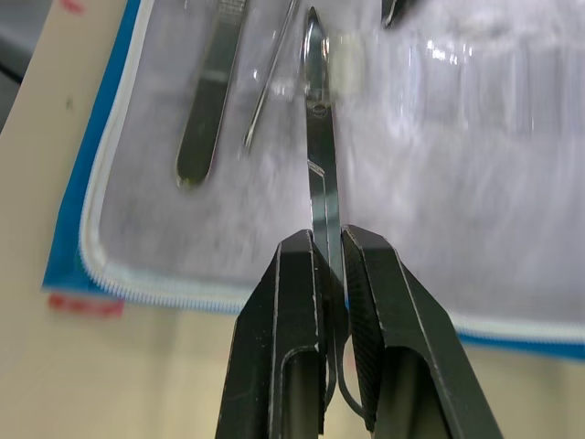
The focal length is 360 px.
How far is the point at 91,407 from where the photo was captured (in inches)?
4.18

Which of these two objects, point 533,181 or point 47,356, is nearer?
point 47,356

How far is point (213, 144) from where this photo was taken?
118 mm

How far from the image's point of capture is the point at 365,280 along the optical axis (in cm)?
7.2

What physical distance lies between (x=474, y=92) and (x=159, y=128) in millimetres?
113

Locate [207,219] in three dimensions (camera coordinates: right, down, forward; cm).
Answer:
(-2.7, 0.1, 11.4)

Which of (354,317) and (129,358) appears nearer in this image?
(354,317)

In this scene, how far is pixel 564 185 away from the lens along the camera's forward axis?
0.13m

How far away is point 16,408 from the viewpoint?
4.02 inches

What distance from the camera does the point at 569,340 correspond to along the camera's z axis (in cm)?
12.0

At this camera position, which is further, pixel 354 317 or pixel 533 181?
pixel 533 181

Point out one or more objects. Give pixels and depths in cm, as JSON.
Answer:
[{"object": "scissors", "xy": [321, 173], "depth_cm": 11.7}, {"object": "pack", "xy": [90, 210], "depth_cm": 11.2}]

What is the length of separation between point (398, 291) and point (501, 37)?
0.391 ft

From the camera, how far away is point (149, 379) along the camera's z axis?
110 millimetres

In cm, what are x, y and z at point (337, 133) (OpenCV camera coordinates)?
(1.6, -2.9, 12.5)

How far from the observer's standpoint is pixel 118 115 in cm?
11.5

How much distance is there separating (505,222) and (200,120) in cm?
11.1
